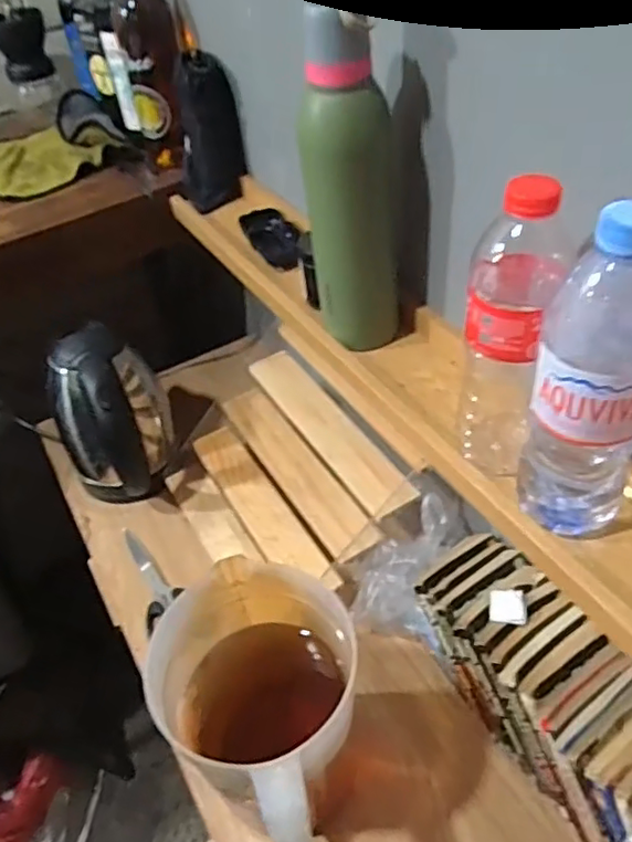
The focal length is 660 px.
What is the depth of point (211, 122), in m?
0.812
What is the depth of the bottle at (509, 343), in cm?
44.6
